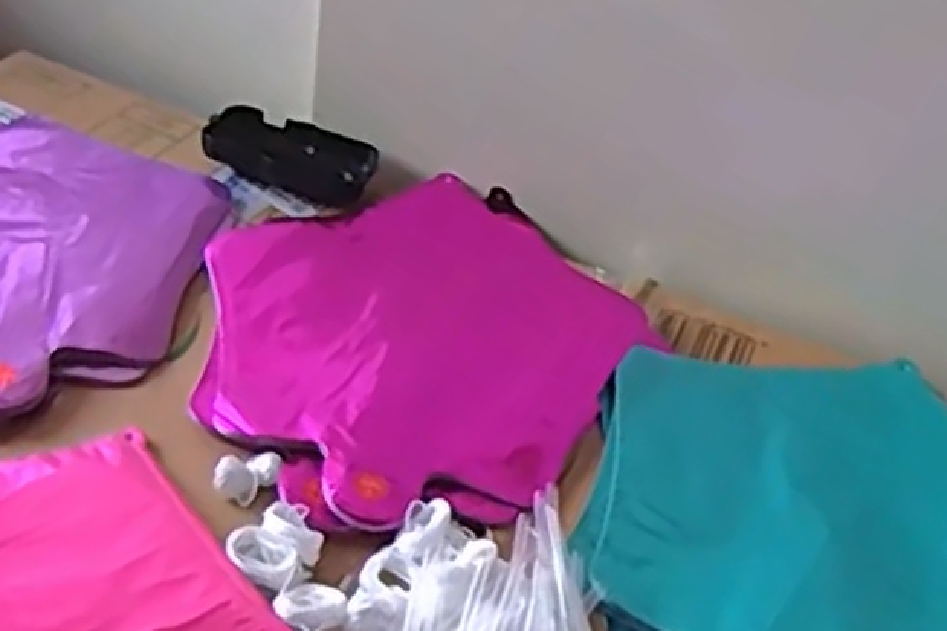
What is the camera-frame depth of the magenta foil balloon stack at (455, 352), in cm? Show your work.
Opposite edges: (211, 346), (663, 346)
True size across the view ≈ 24.1 cm
Apparent size = 663 − 211 = 452 px
Focal length ≈ 1150 px
Distance from the camera = focal length × true size ÷ apparent size = 1150 × 24.1 ÷ 452 = 61.3 cm
